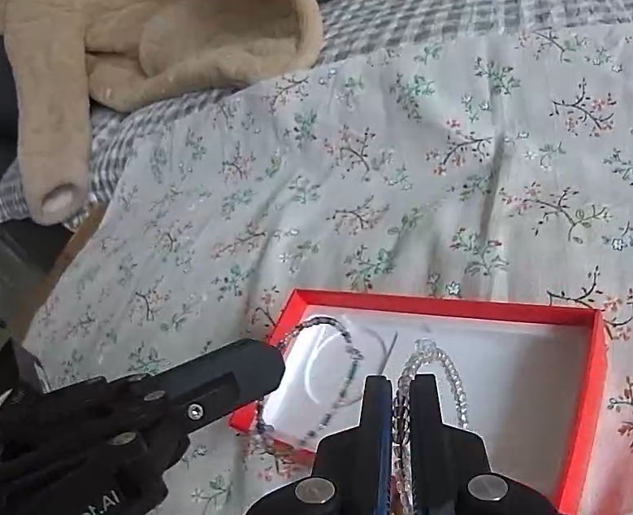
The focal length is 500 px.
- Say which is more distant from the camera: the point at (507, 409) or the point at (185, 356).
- I'd go with the point at (185, 356).
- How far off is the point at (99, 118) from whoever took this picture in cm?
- Somewhere near 99.3 cm.
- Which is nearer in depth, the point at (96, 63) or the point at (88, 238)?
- the point at (88, 238)
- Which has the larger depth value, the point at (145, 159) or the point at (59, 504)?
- Farther: the point at (145, 159)
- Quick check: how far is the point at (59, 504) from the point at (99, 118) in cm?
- Somewhere around 105.8 cm.
